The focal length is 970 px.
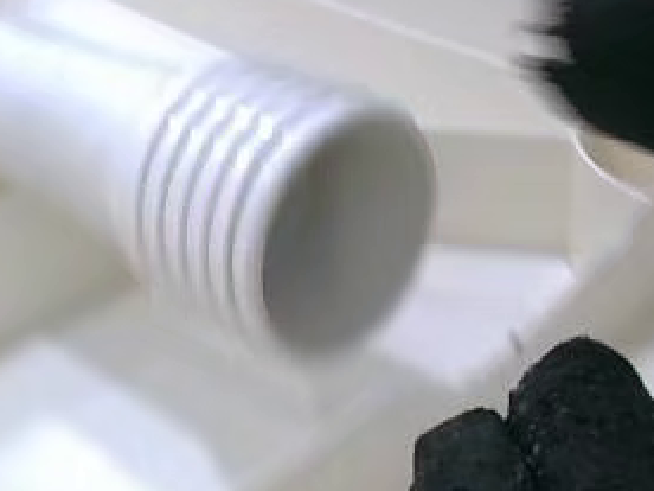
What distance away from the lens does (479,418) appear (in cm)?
8.6

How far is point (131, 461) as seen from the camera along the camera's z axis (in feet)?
0.60

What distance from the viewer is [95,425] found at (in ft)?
0.63

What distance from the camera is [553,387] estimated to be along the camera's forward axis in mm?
86
